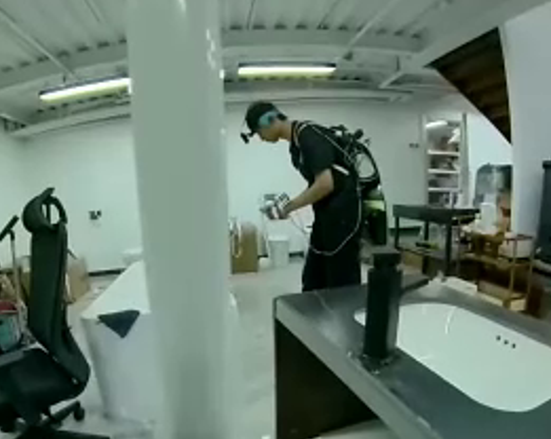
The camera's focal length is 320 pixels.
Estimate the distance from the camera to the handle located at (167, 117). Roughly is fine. approximately 7 centimeters
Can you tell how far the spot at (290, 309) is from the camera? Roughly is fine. approximately 80 centimeters
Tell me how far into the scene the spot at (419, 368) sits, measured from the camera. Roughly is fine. approximately 47 centimeters
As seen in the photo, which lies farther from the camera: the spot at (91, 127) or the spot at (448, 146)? the spot at (448, 146)
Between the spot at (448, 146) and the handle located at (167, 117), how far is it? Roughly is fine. approximately 604 centimeters
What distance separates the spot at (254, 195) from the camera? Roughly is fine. approximately 460 centimeters
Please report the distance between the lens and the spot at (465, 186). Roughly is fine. approximately 507 centimeters
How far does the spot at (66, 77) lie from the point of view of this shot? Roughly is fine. approximately 304 centimeters
